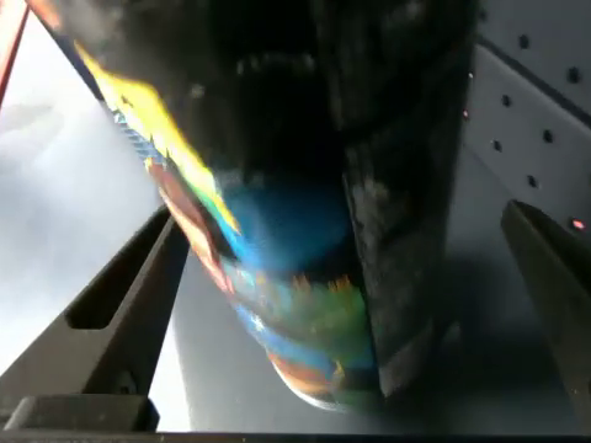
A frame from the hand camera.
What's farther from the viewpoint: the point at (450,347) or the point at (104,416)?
the point at (450,347)
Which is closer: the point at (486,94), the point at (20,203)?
the point at (486,94)
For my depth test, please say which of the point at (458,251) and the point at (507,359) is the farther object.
the point at (458,251)
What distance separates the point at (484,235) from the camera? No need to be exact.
16 cm
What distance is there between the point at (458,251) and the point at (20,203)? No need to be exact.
26 cm
